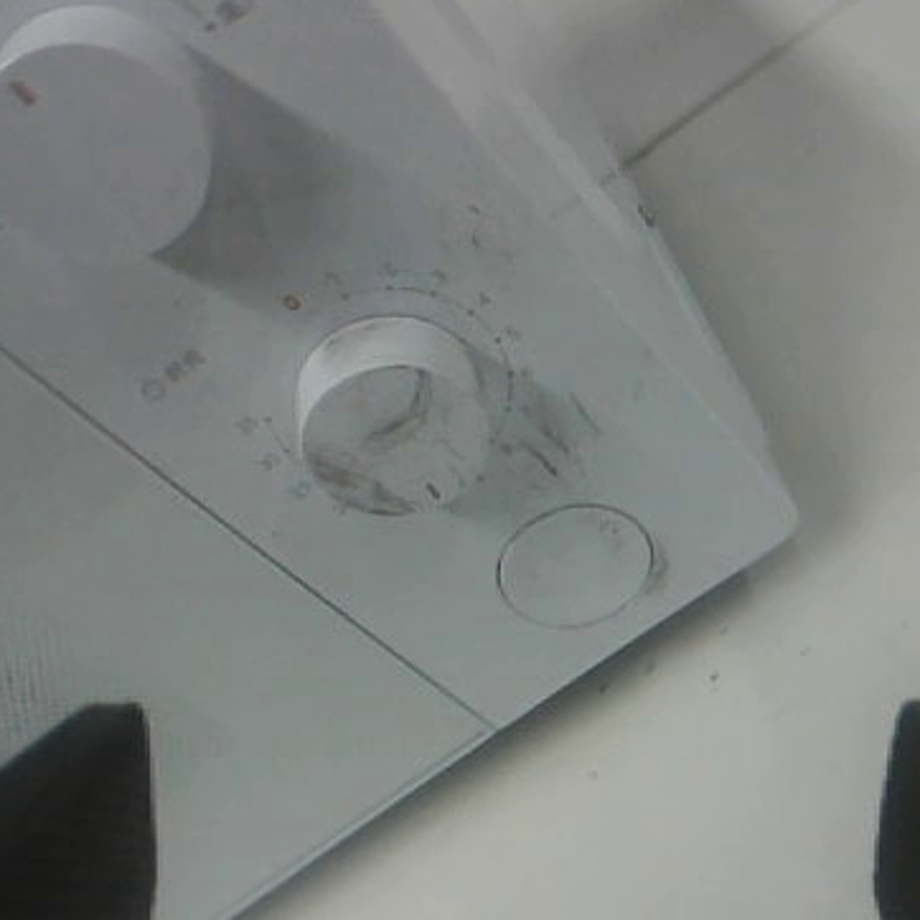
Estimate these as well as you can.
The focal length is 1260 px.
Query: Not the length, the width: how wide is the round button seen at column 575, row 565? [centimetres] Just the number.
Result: 3.5
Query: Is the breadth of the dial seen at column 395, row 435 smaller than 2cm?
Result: no
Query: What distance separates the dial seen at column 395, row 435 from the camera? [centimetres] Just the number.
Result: 23.9
